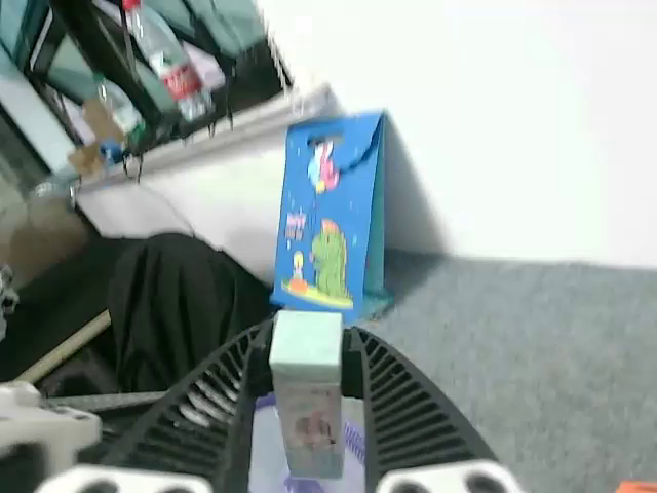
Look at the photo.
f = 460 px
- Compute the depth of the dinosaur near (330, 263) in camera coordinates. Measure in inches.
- Approximately 24.5 in.
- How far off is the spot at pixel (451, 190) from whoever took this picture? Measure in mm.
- Approximately 579 mm.
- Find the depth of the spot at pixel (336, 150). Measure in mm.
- Approximately 620 mm.
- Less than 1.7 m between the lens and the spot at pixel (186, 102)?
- Yes.
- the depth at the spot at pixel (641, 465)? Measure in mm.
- Approximately 287 mm.
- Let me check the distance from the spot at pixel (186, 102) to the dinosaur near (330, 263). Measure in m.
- Approximately 0.485 m.
